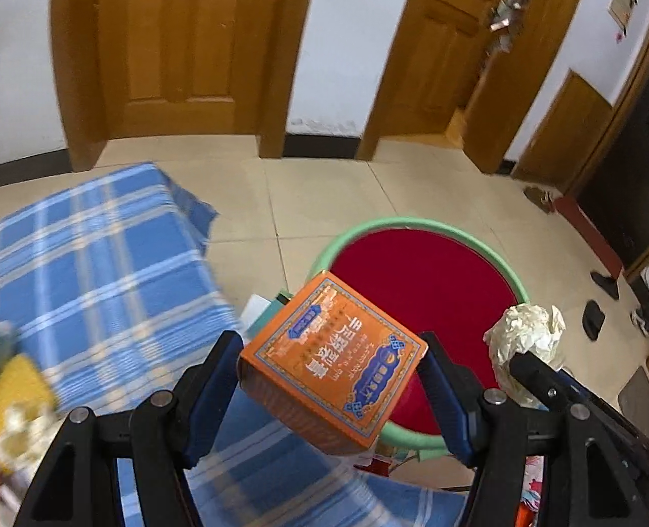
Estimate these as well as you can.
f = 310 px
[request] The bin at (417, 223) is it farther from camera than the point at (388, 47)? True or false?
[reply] False
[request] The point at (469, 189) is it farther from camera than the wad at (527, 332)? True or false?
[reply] True
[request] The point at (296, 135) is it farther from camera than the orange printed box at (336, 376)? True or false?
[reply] True
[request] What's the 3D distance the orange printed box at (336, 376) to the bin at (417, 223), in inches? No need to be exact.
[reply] About 11 in
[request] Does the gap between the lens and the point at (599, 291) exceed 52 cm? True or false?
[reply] True
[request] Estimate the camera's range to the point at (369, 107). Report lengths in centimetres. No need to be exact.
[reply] About 120 cm
